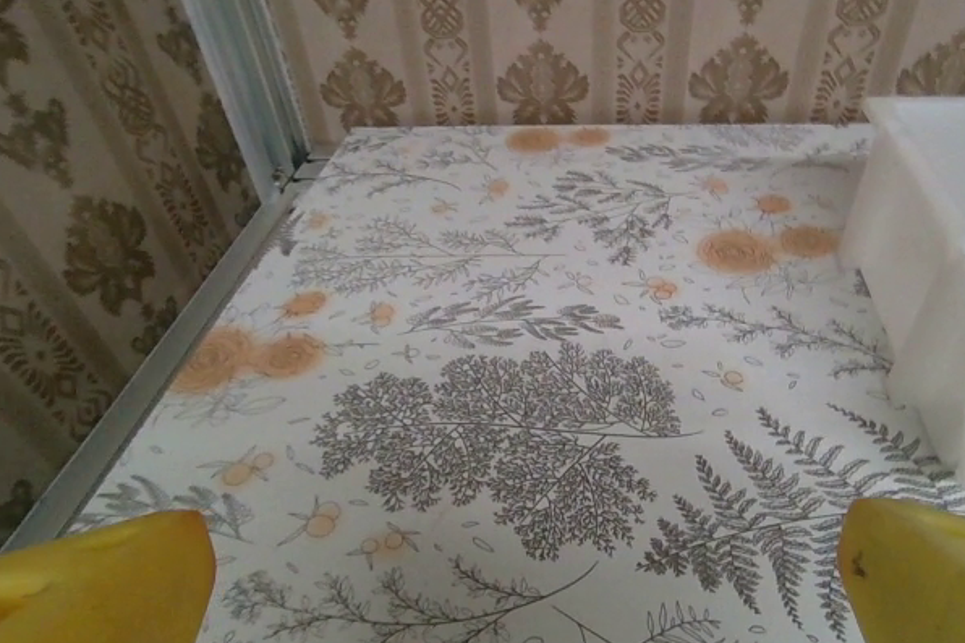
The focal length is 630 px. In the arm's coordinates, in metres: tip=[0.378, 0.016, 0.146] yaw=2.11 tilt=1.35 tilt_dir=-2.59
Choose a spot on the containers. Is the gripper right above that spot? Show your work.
Containers: pixel (960, 287)
Going straight down, the gripper lands: below the picture
Gap right in the picture ≈ 0.143 m
Gap up in the picture ≈ 0.114 m
Picture right, in the arm's axes = (cos(yaw), sin(yaw)) = (cos(2.11), sin(2.11)) = (-0.513, 0.858)
Picture up, in the arm's axes = (-sin(yaw), cos(yaw)) = (-0.858, -0.513)
Move = gap right × picture right + gap up × picture up = 0.143 × (-0.513, 0.858) + 0.114 × (-0.858, -0.513) = (-0.171, 0.064) m
Goal = tip + move = (0.378, 0.016) + (-0.171, 0.064) = (0.207, 0.080) m
Distance to move = √((-0.171)² + 0.064²) = 0.183 m
Lined up (within 0.02 m)? 0.183 ≥ 0.02, so no
